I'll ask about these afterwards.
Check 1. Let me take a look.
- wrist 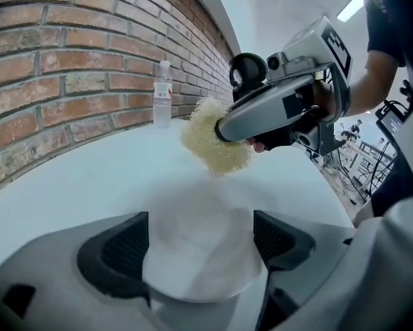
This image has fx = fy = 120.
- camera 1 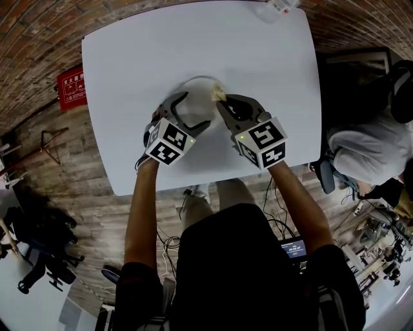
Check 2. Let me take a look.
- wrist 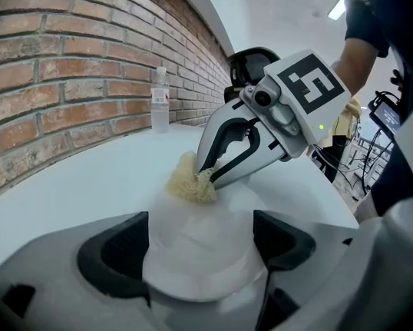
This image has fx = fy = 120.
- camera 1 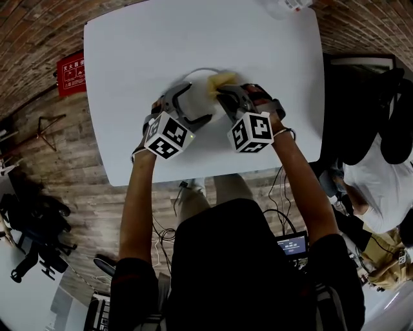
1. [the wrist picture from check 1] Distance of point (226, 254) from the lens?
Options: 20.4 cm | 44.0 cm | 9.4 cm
9.4 cm
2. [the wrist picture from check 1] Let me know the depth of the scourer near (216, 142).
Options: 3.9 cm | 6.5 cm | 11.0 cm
11.0 cm
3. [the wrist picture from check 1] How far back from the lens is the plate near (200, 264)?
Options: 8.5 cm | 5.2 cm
8.5 cm
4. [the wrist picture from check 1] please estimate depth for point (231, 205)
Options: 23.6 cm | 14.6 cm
14.6 cm
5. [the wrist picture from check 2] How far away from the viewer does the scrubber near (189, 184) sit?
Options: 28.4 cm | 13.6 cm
13.6 cm
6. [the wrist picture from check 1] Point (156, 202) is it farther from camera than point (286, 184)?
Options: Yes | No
No
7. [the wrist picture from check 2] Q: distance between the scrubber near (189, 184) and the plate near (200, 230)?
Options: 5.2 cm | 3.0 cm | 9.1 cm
5.2 cm
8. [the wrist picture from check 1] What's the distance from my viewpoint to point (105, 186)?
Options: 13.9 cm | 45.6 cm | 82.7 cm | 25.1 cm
13.9 cm
